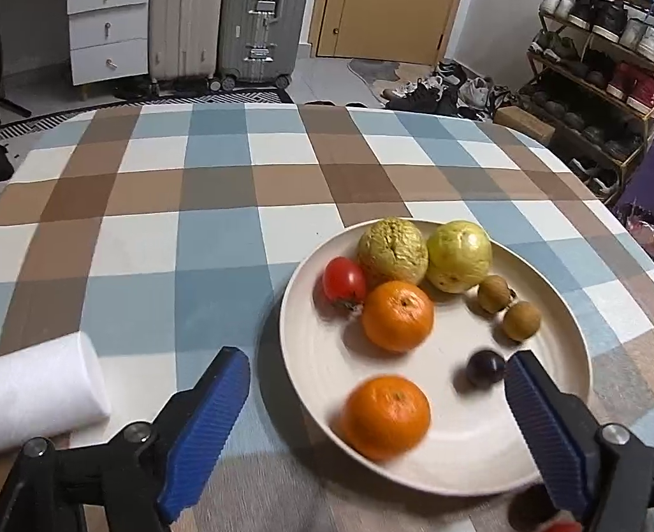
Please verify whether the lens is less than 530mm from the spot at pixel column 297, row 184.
yes
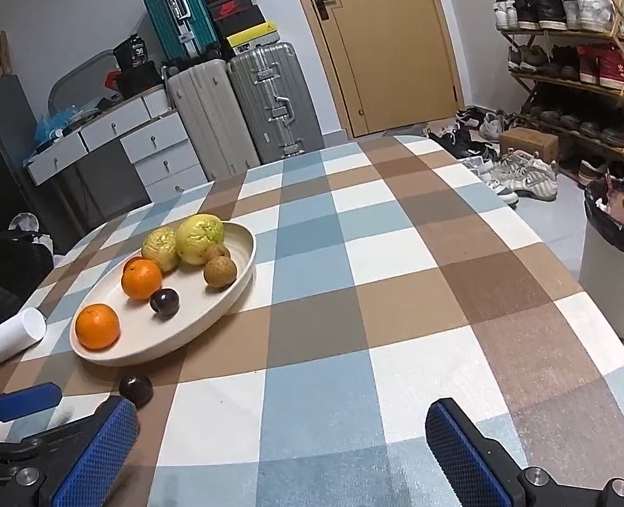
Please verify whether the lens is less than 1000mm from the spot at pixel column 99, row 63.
no
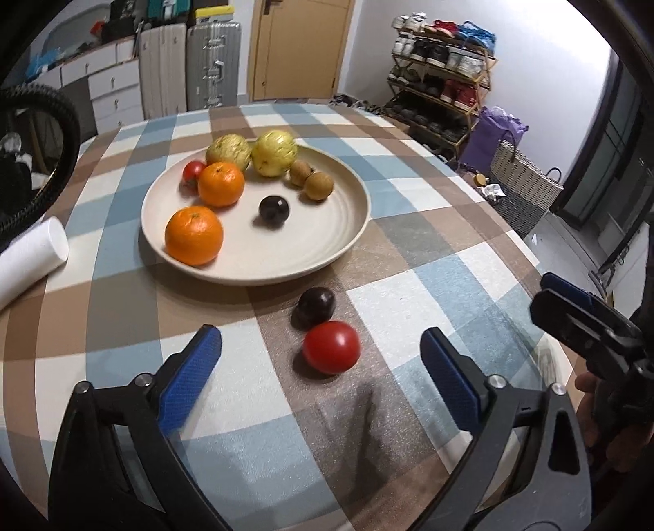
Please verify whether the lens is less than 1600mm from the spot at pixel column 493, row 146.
yes
